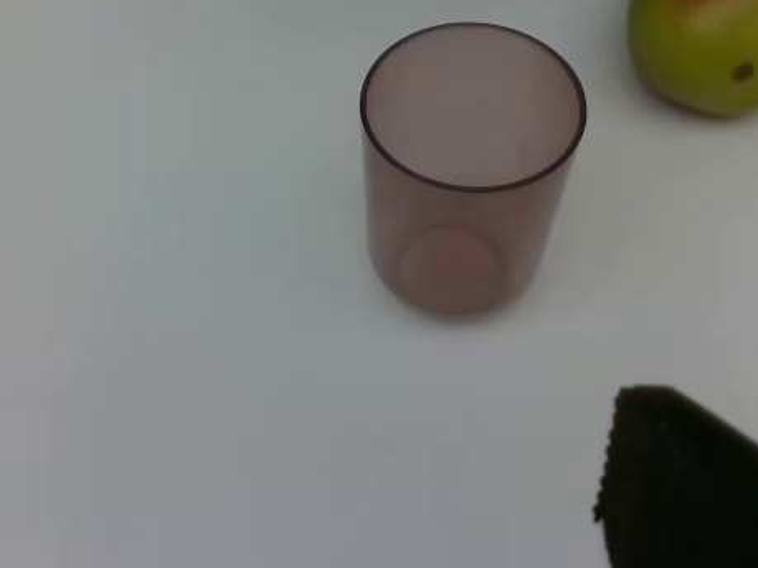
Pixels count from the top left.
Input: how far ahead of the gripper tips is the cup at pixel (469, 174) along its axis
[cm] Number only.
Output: 24.8
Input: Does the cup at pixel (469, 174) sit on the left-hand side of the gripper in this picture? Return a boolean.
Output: False
